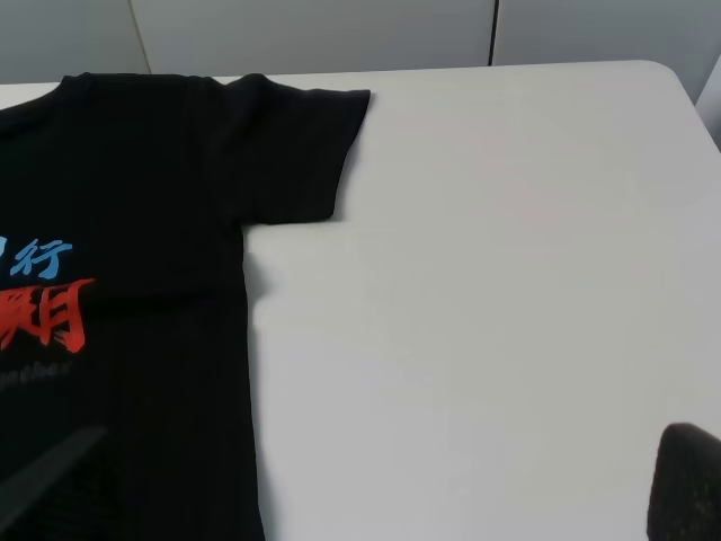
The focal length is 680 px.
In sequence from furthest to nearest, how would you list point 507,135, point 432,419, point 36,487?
point 507,135 > point 432,419 > point 36,487

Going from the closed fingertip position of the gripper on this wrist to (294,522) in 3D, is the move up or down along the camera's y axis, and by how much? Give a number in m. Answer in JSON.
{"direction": "down", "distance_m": 0.103}

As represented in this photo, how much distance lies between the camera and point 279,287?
1.530 ft

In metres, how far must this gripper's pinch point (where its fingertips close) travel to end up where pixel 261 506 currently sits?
0.276

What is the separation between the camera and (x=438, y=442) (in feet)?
1.296

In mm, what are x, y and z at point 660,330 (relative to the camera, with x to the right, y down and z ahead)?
(191, 38, 444)

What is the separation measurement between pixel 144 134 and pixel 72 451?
1.623 feet

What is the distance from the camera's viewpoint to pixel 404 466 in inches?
15.20

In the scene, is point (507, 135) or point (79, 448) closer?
point (79, 448)

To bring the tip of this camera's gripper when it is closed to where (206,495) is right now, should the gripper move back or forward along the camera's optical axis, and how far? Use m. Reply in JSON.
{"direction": "forward", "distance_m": 0.255}

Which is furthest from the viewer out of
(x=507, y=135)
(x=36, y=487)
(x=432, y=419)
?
(x=507, y=135)

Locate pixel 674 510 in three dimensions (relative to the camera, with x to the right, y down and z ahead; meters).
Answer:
(0.051, 0.039, 0.113)

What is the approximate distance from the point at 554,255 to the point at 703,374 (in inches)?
4.73

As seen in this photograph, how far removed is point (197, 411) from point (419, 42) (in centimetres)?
43.3

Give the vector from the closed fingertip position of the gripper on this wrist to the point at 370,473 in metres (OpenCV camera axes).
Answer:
(0.001, 0.083, 0.263)

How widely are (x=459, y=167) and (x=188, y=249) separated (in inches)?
8.51

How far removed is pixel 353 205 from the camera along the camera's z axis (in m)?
0.514

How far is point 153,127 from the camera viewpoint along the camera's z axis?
566 mm

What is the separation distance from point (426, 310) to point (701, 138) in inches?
11.34

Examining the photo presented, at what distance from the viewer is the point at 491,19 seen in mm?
655

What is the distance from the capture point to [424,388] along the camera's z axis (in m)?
0.417

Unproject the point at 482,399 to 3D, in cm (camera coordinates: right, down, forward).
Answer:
(7.2, 7.7, 41.2)

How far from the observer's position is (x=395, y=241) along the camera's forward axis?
0.491 metres

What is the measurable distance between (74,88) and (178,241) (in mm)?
204

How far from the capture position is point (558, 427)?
401 millimetres

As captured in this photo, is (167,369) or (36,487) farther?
(167,369)

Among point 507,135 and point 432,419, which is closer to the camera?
point 432,419
